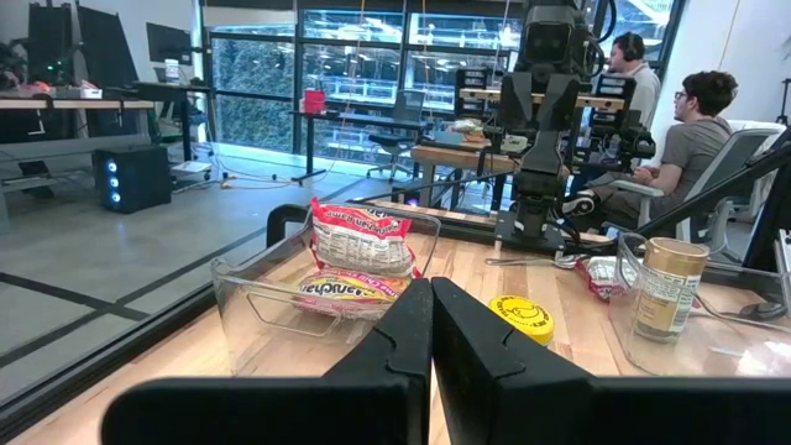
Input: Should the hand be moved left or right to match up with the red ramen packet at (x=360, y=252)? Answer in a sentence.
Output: Compared with the jaws, the red ramen packet at (x=360, y=252) is off to the left.
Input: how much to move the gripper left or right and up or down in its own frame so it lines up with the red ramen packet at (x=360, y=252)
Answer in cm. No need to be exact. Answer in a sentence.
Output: To line the gripper up with the red ramen packet at (x=360, y=252) in its own frame, it should move 5 cm to the left and 13 cm down.
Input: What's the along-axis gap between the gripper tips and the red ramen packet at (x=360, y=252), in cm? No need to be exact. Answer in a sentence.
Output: Along the gripper's pointing direction, the red ramen packet at (x=360, y=252) lies ahead of the fingertips by 33 cm.
